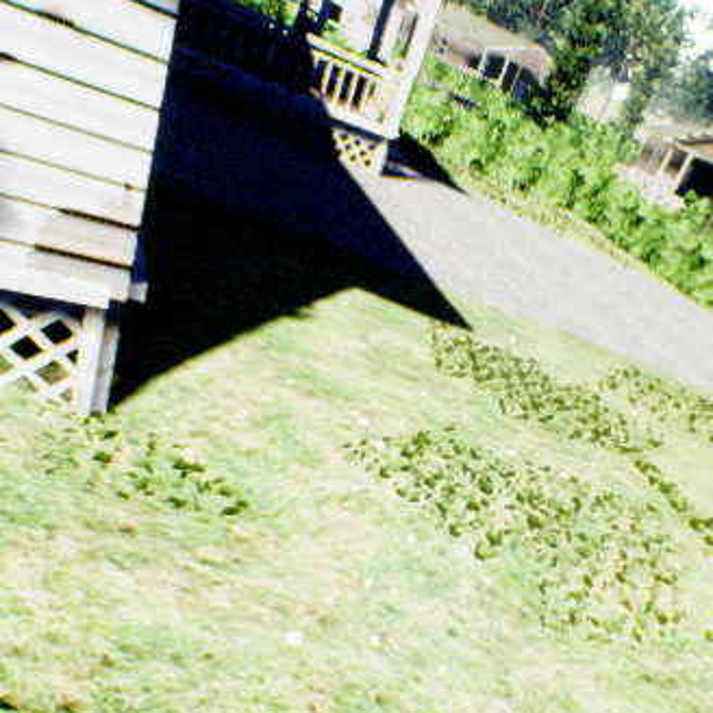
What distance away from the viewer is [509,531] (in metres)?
4.91

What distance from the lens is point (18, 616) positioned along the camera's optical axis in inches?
138

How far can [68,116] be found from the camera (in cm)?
427

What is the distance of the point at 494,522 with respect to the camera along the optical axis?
518 centimetres

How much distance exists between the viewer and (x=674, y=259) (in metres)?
25.4

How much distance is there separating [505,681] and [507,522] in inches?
48.8

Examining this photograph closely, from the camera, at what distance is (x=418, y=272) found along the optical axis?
1026 cm

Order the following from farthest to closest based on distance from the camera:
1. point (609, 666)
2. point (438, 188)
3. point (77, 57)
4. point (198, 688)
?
point (438, 188) → point (609, 666) → point (77, 57) → point (198, 688)

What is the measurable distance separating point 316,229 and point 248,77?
17.5 ft

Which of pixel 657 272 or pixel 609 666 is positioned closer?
pixel 609 666

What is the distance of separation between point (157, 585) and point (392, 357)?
3713 millimetres

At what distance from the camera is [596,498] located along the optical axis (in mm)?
5772

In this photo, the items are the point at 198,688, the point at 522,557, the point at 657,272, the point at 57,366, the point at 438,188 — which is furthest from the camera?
the point at 657,272

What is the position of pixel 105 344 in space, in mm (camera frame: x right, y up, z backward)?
(-1589, 31, -5027)

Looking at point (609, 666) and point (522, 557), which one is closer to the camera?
point (609, 666)

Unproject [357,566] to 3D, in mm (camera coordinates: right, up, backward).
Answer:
(17, -1435, -4656)

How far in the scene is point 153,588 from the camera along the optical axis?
3922 mm

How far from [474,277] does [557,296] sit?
2667 millimetres

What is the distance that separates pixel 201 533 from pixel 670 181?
62930 millimetres

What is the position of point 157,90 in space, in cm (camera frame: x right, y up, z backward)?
(-101, 139, -429)

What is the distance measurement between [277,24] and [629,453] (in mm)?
10606

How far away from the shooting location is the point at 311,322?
719 centimetres

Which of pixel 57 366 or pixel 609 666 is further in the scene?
pixel 57 366
